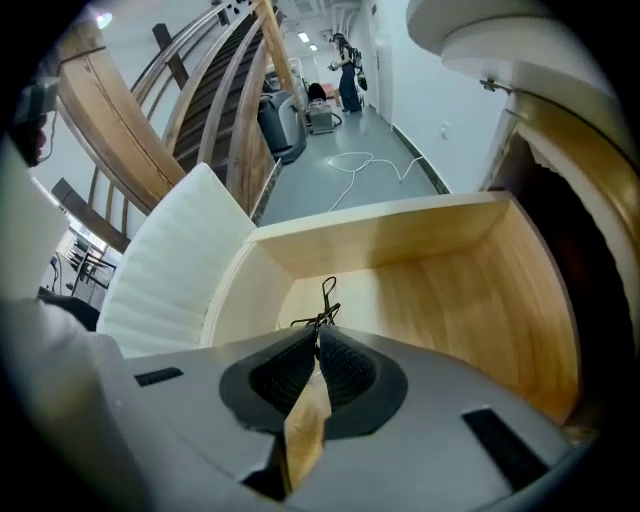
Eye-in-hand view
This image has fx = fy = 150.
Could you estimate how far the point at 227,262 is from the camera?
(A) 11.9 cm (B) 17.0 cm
(A)
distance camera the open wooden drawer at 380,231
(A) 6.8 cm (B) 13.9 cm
(B)
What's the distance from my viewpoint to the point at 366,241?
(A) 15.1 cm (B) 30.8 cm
(A)
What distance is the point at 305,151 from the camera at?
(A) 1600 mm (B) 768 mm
(A)
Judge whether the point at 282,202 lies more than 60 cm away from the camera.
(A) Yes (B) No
(A)
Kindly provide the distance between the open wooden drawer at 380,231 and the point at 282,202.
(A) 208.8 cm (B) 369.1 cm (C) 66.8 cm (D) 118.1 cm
(D)
